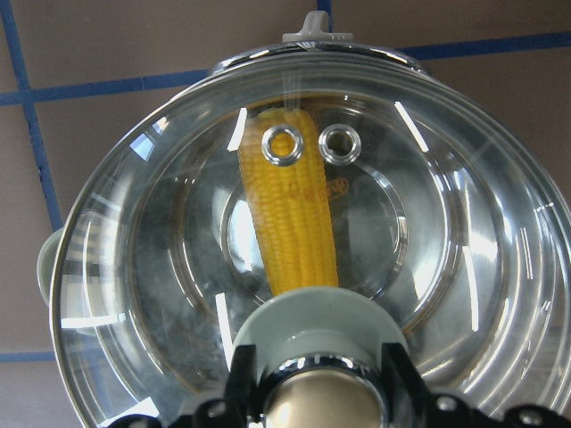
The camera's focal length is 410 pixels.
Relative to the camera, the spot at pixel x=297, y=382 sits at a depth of 13 centimetres.
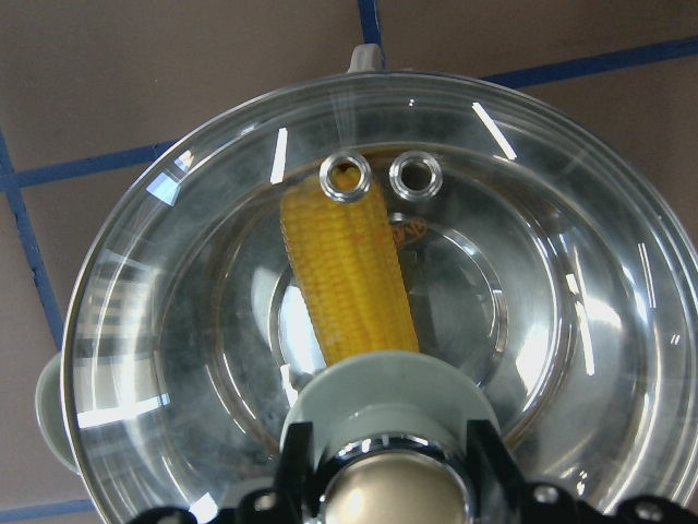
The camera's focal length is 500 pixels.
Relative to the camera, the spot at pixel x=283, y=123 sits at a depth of 18 centimetres.
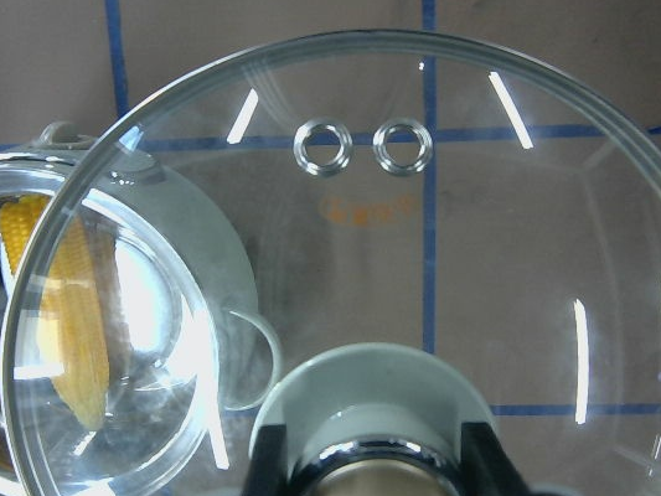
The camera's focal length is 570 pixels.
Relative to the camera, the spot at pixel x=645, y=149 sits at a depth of 17 centimetres.
